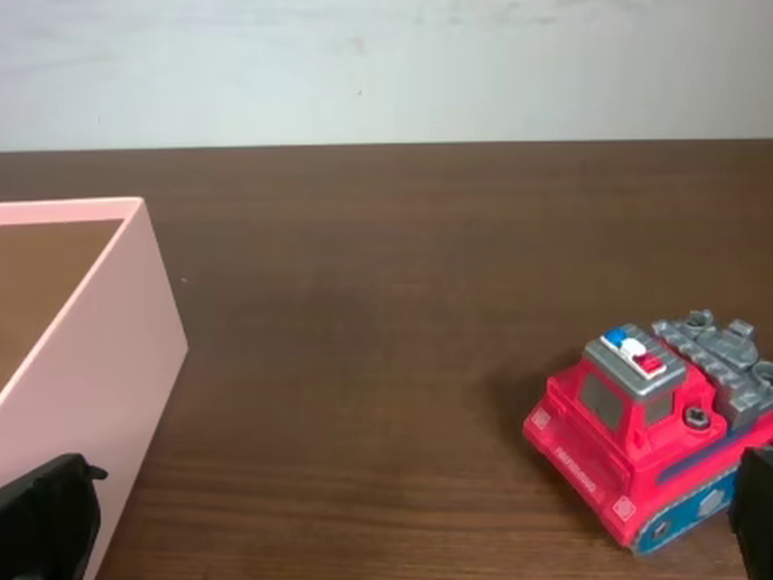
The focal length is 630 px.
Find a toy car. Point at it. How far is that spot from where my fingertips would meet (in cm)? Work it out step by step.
Where the fingertips would meet: pixel (396, 489), depth ≈ 9.5 cm
Toy car: pixel (646, 422), depth ≈ 23.6 cm
Forward = object depth - fingertip depth = 23.6 - 9.5 = 14.1 cm
Right of the fingertips ≈ 9.4 cm
Down from the fingertips ≈ 2.7 cm
Total distance = √(forward² + right² + down²) = √(14.1² + 9.4² + 2.7²) = 17.2 cm
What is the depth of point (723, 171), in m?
0.539
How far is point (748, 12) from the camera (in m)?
0.529
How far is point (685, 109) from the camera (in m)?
0.581
